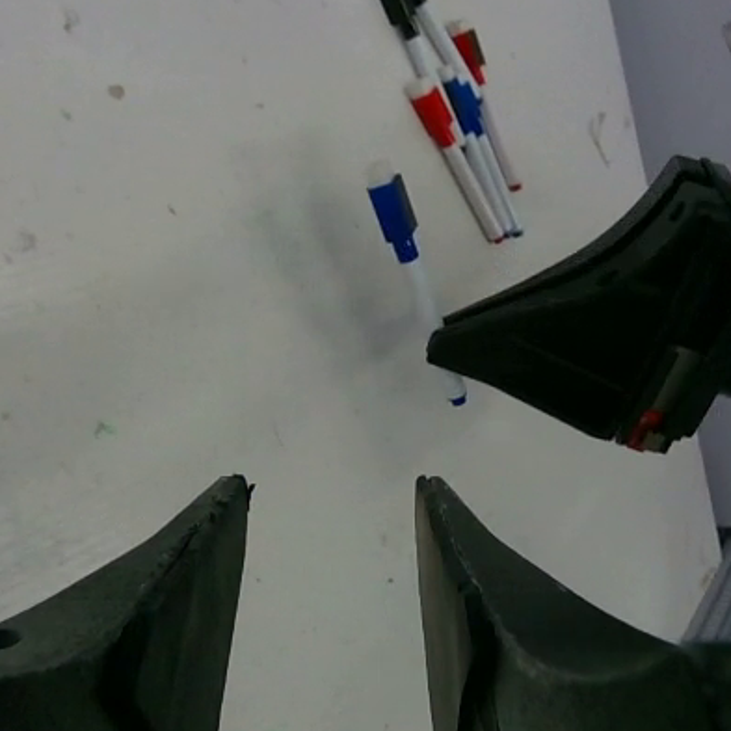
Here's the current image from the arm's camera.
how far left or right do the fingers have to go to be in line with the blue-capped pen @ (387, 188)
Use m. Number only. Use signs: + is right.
0.012
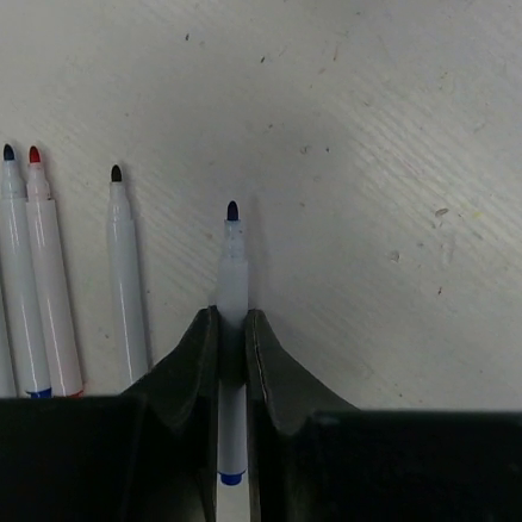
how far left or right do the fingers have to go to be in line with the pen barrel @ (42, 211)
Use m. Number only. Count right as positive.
-0.062
